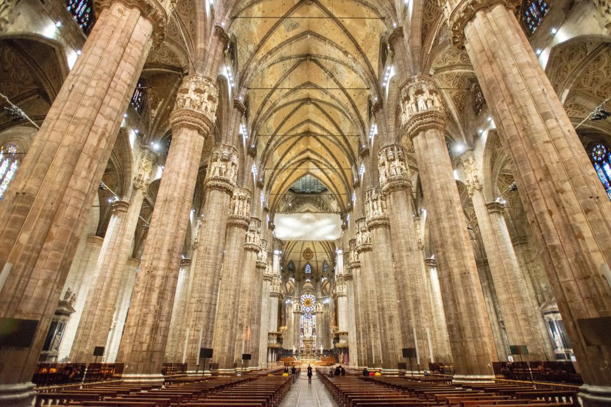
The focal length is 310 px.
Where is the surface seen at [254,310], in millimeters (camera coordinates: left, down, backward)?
(4290, 9039, -26469)

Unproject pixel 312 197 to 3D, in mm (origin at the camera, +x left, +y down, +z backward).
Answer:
(-1064, -879, -45375)

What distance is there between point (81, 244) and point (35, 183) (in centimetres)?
1913

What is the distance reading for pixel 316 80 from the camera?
27.4m

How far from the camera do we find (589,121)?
50.5ft

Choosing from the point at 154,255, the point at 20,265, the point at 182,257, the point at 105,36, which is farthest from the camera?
the point at 182,257

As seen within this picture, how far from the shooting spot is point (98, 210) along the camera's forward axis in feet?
71.7

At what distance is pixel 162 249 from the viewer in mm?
9703

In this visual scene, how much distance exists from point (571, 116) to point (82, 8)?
23997mm

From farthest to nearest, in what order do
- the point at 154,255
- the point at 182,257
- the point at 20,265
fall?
the point at 182,257 > the point at 154,255 > the point at 20,265

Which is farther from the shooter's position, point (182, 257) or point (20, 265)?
point (182, 257)

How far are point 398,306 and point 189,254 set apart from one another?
17.0 m

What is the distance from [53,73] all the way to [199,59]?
254 inches

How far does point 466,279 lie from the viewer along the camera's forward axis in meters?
9.58

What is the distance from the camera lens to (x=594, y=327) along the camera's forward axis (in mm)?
4410

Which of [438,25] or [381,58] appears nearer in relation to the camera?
[438,25]

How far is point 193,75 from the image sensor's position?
1341cm

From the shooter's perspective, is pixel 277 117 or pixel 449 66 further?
pixel 277 117

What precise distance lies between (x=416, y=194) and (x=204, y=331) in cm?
2037

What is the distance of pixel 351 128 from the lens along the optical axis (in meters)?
28.4

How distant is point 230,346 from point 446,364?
10812 millimetres

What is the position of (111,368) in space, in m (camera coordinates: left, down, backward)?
(7.68, 6.53, -12.34)

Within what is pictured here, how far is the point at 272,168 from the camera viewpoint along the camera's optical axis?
106ft
